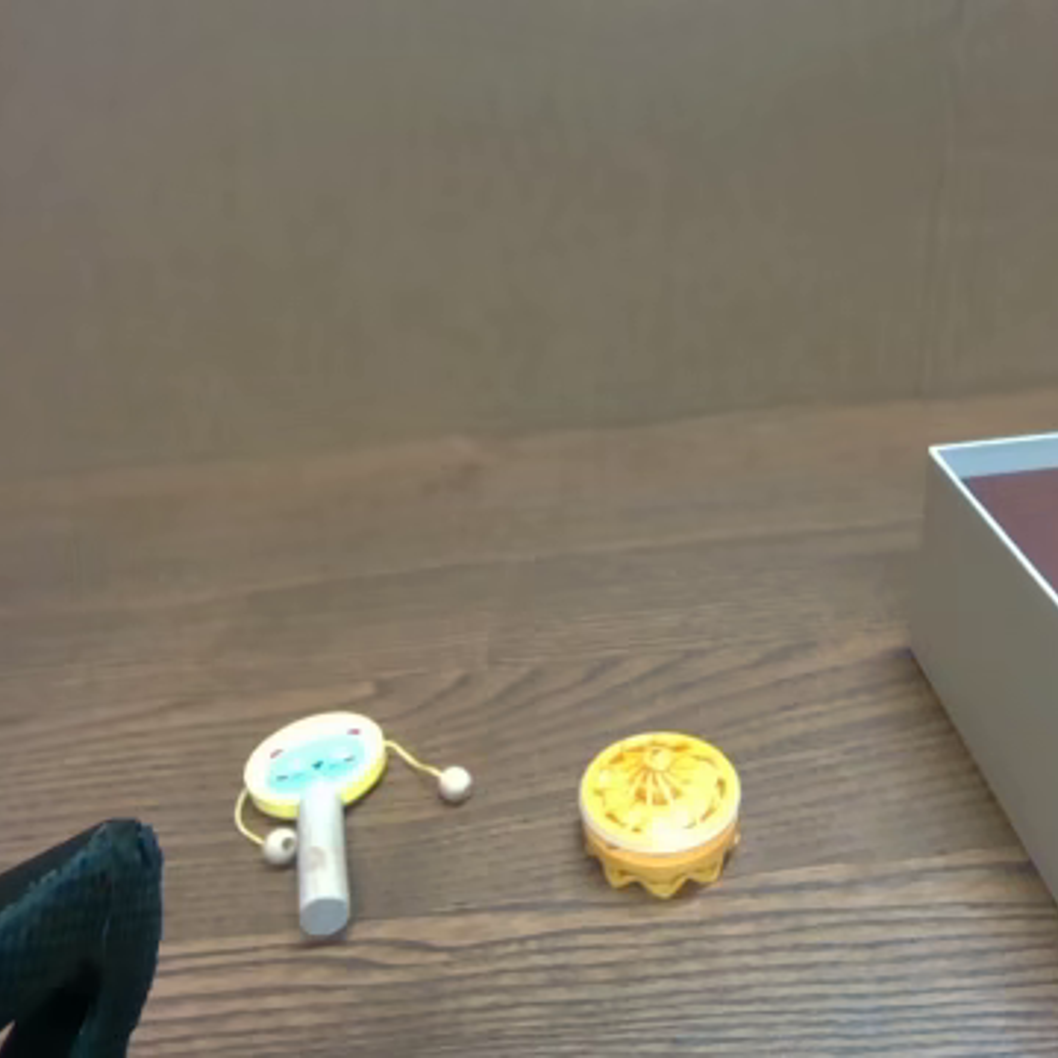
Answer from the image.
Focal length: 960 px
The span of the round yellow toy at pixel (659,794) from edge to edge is 48 mm.
